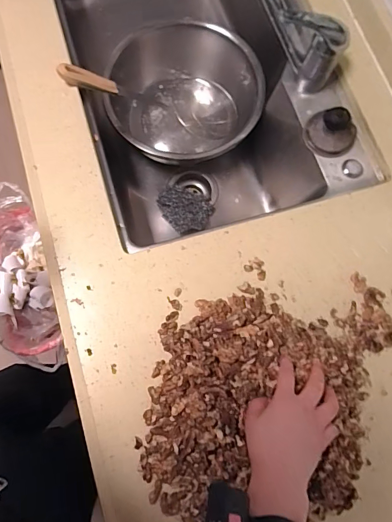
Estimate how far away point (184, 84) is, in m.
0.710
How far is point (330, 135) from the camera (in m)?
0.564
